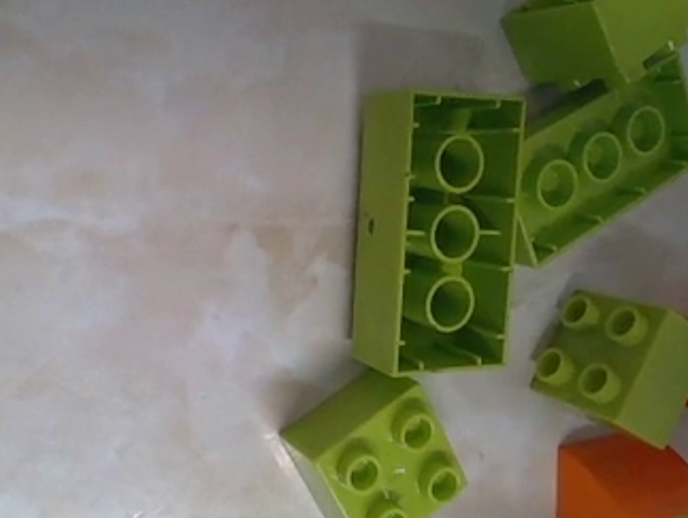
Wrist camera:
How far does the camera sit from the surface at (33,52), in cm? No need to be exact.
16 centimeters.
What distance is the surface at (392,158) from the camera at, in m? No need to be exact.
0.19 meters.
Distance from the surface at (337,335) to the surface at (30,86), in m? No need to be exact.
0.09 meters.
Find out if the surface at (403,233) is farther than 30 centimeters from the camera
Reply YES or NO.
NO.
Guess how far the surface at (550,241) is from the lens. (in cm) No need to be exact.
22 centimeters.
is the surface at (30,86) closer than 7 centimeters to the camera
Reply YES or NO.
NO.
